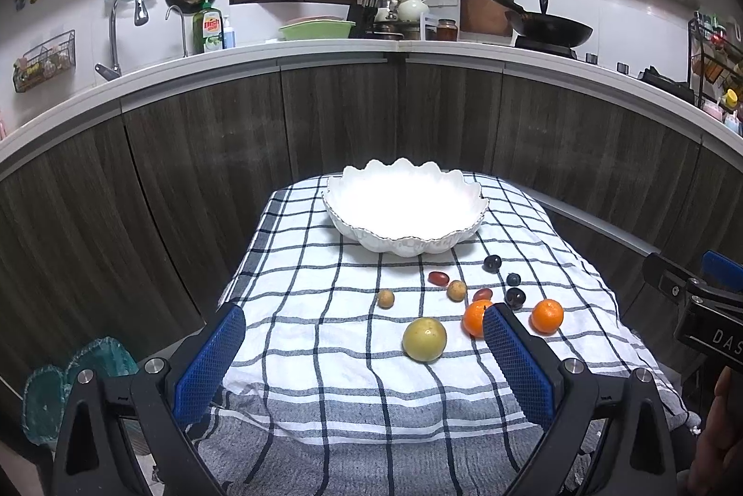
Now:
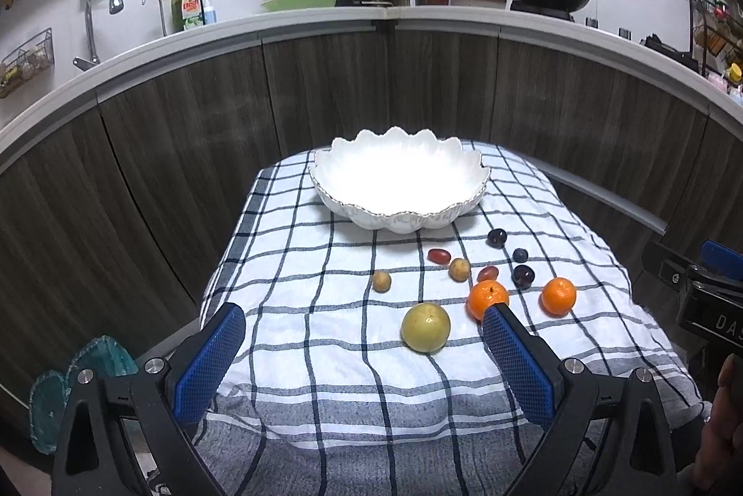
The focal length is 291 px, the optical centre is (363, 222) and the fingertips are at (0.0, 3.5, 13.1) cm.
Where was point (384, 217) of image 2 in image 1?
[391, 241]
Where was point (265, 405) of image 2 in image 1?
[276, 403]
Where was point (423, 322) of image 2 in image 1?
[423, 333]
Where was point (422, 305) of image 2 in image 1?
[422, 319]
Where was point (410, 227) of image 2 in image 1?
[413, 251]
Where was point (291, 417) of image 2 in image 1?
[299, 415]
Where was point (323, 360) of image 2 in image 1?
[331, 365]
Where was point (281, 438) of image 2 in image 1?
[288, 434]
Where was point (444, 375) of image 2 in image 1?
[440, 382]
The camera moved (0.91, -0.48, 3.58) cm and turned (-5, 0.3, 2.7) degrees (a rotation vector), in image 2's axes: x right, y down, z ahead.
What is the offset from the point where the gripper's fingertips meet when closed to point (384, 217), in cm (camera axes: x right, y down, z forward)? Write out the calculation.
Match in image 1: (391, 241)
Lens distortion: small
With the camera's turn undone = (391, 241) rotated by (5, -0.3, -2.7) degrees = (390, 214)
Shift in x = 390 − 384 = 6 px, too small to triangulate
Depth by eye ≈ 34.4 cm
Right of the camera = (x − centre x) × depth / focal length = (384 − 363) × 34.4 / 291 = 2.5 cm
Down from the camera = (y − centre y) × depth / focal length = (217 − 222) × 34.4 / 291 = -0.6 cm
From the fingertips = (right, down, depth) − fingertips = (2.5, -0.6, 34.4) − (0.0, 3.5, 13.1) = (2.5, -4.1, 21.3) cm
If I closed now, would that point be between the fingertips? no
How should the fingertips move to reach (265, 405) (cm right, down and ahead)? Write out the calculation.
Match in image 1: (276, 403)
Lens distortion: significant, but it mostly cancels in the depth
With the camera's turn undone = (276, 403) rotated by (5, -0.3, -2.7) degrees = (286, 373)
Shift in y = 373 − 405 = -32 px
Pixels from centre = 373 − 222 = 151 px
Depth = (focal length × move down − pixels from centre × move ahead) / shift = (291 × (-0.48) − 151 × 3.58) / (-32) = (-139.68 − 540.58) / (-32) = -680.26 / (-32) = 21.3 cm
Right of the camera ≈ -8.9 cm
Down from the camera ≈ 16.5 cm
From the fingertips = (right, down, depth) − fingertips = (-8.9, 16.5, 21.3) − (0.0, 3.5, 13.1) = (-8.9, 13.0, 8.2) cm
If I closed now, would that point be between the fingertips? no
